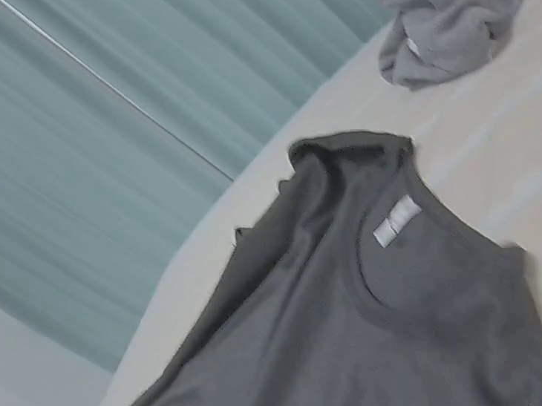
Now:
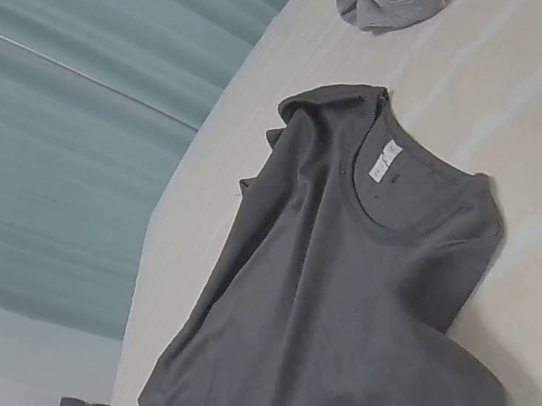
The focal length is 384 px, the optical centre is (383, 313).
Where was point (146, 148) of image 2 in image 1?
[181, 189]
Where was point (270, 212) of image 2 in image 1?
[261, 268]
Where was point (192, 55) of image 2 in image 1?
[240, 107]
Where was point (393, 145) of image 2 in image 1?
[409, 203]
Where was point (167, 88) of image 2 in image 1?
[210, 135]
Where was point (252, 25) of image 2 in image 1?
[300, 88]
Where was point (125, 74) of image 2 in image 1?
[173, 113]
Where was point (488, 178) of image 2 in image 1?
[522, 253]
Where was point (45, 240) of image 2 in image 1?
[66, 257]
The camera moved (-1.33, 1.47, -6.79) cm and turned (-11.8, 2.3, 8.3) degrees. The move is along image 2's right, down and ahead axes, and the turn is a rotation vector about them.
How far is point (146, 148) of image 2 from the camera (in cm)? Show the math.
Match in image 1: (181, 189)
Lens distortion: too large to triangulate
Estimated depth: about 144.9 cm
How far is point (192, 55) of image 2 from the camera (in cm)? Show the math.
Match in image 1: (240, 107)
Lens distortion: too large to triangulate
Estimated depth: about 122.4 cm
